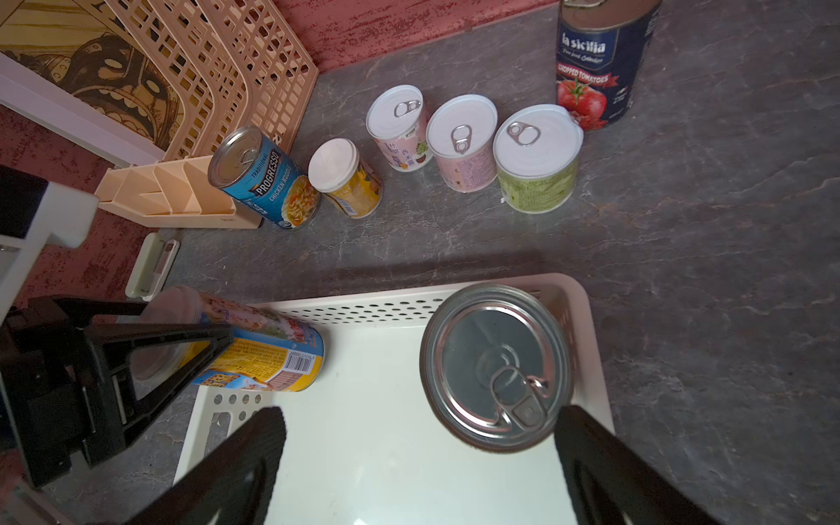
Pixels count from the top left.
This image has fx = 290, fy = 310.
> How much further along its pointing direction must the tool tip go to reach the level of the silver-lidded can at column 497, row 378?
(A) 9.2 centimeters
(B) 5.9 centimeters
(B) 5.9 centimeters
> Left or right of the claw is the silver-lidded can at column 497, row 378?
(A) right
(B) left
(A) right
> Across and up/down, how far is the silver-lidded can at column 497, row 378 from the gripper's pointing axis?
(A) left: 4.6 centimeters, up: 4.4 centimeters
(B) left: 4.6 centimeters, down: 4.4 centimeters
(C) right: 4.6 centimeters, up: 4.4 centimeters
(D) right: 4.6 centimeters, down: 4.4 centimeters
(D) right: 4.6 centimeters, down: 4.4 centimeters
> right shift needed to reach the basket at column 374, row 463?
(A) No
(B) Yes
(A) No
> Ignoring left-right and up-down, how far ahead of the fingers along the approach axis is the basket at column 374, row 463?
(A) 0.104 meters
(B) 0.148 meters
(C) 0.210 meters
(A) 0.104 meters
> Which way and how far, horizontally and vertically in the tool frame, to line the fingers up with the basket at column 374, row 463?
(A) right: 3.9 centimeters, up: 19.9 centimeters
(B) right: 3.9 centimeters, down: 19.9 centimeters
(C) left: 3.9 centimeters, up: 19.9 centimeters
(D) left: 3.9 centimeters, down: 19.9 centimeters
(D) left: 3.9 centimeters, down: 19.9 centimeters
